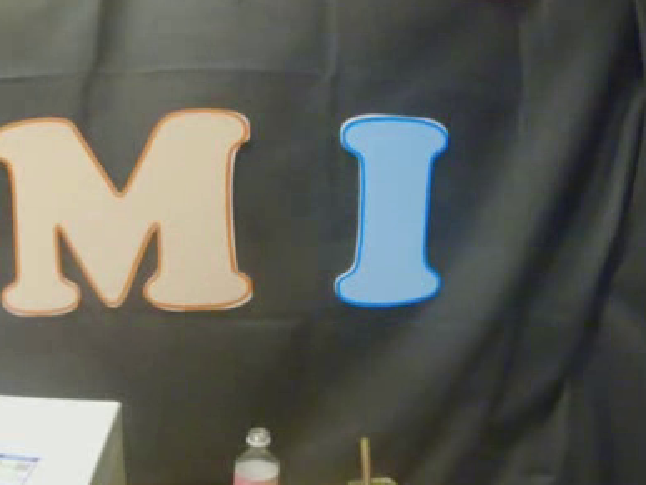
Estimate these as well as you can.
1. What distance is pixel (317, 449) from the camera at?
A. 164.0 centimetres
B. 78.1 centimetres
B. 78.1 centimetres
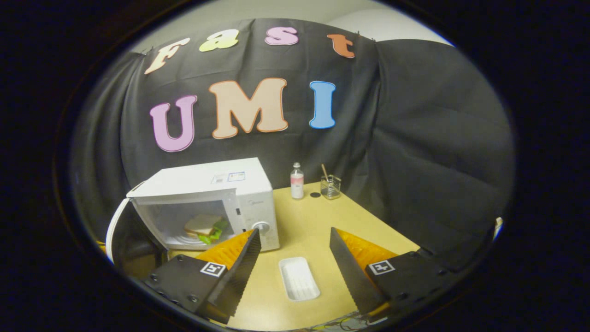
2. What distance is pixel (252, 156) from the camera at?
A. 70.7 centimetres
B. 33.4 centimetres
A. 70.7 centimetres
